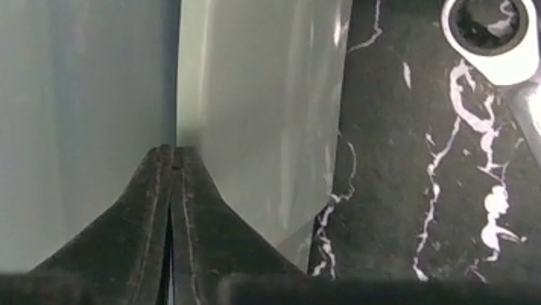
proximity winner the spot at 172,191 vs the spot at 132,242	spot at 132,242
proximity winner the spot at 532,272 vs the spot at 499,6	spot at 499,6
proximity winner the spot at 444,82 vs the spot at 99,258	spot at 99,258
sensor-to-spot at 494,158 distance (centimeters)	27
